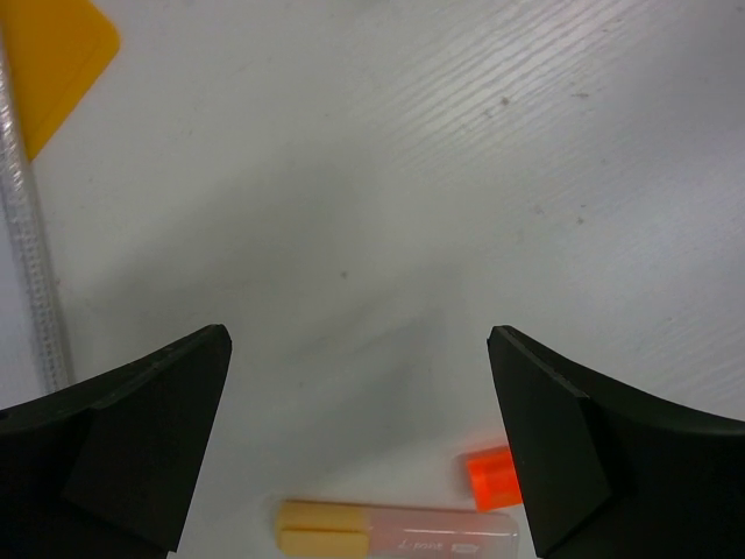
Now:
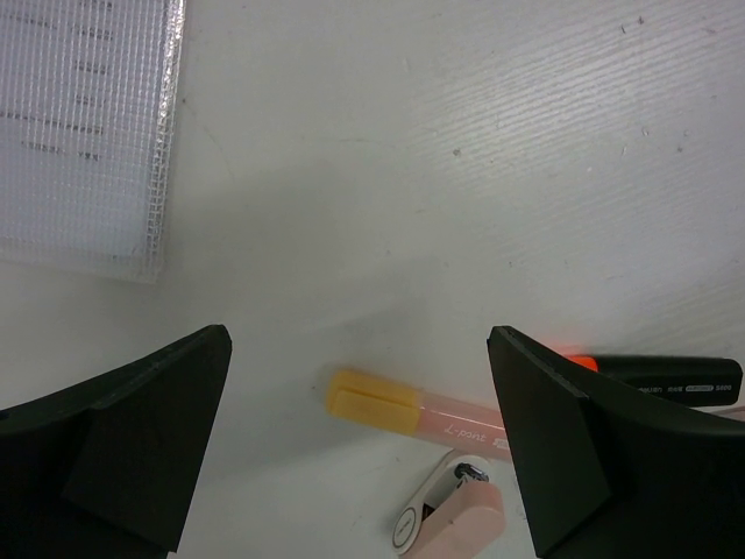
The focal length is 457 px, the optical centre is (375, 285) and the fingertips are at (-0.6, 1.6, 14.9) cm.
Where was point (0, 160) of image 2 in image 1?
out of view
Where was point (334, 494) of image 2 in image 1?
out of view
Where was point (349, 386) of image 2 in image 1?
[294, 523]
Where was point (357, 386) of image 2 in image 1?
[302, 521]
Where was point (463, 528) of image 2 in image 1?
out of view
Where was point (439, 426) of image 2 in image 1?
[392, 543]
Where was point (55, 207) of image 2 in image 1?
out of view
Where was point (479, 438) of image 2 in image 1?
[435, 547]
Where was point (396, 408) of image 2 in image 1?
[343, 538]
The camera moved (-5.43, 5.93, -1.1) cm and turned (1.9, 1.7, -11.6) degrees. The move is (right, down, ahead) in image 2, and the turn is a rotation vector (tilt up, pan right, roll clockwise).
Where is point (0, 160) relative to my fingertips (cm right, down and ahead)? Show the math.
Match in image 1: out of view, so can't triangulate
Depth: about 19.8 cm
Right of the camera: about -16.5 cm
Down from the camera: about -5.5 cm
From the fingertips = (right, down, depth) - fingertips = (-16.5, -5.5, 19.8) - (-0.6, 1.6, 14.9) = (-15.9, -7.1, 4.9) cm
Between the fingers? no
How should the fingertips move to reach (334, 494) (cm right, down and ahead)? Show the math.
Match in image 1: out of view, so can't triangulate
Depth: about 24.5 cm
Right of the camera = (x - centre x) * depth / focal length = (334 - 375) * 24.5 / 457 = -2.2 cm
Down from the camera = (y - centre y) * depth / focal length = (494 - 285) * 24.5 / 457 = 11.2 cm
From the fingertips = (right, down, depth) - fingertips = (-2.2, 11.2, 24.5) - (-0.6, 1.6, 14.9) = (-1.6, 9.6, 9.6) cm
Between the fingers? no
